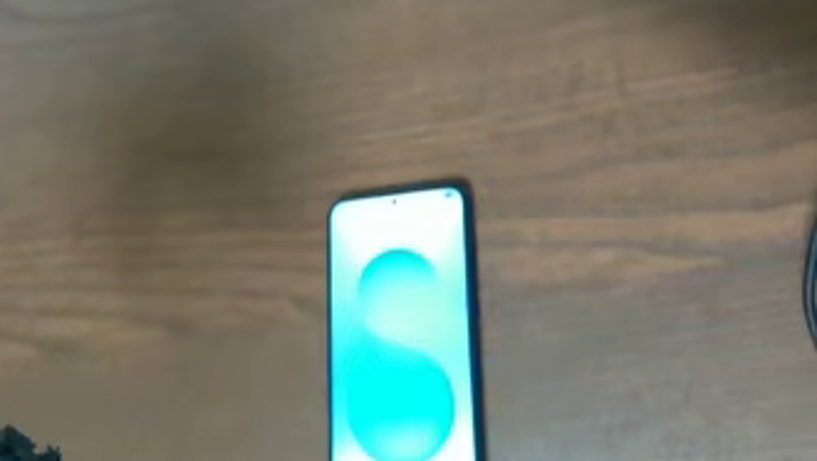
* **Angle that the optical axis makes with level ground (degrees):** 66
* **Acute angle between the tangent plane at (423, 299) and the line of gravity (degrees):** 89
